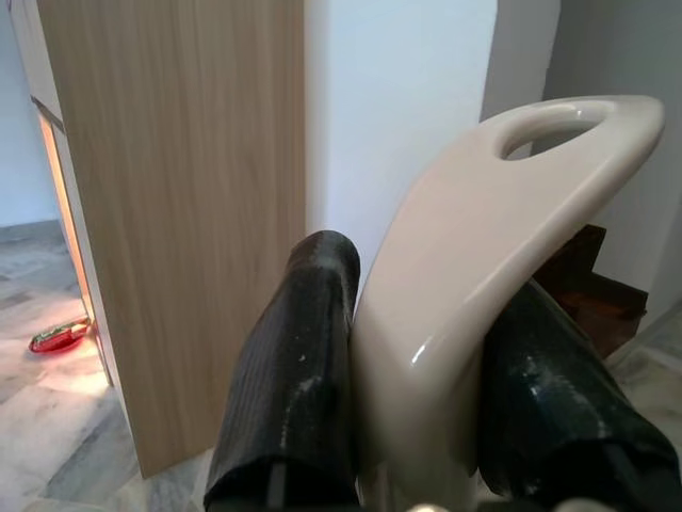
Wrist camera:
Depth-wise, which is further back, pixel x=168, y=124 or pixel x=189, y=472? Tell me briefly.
Comparing pixel x=168, y=124 with pixel x=189, y=472, the object at greater depth is pixel x=189, y=472.

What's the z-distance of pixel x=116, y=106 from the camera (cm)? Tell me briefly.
From the viewpoint of this photo, pixel x=116, y=106 is 70.2 centimeters away.

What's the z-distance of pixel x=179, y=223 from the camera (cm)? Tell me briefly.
The distance from the camera to pixel x=179, y=223 is 82.0 centimeters.

